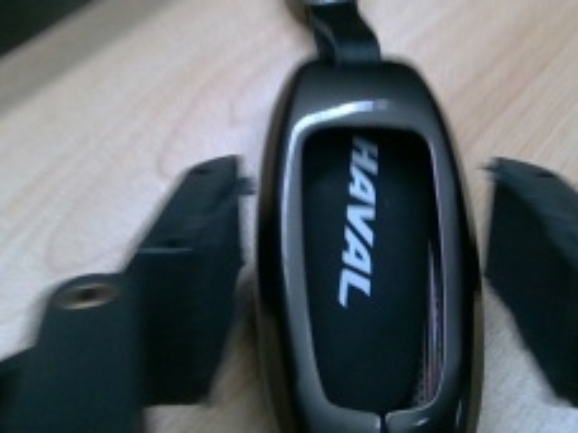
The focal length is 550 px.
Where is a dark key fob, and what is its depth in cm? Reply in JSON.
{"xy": [368, 259], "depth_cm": 8.6}
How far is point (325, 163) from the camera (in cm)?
9.4
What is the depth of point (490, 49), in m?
0.15
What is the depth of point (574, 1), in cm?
16.1
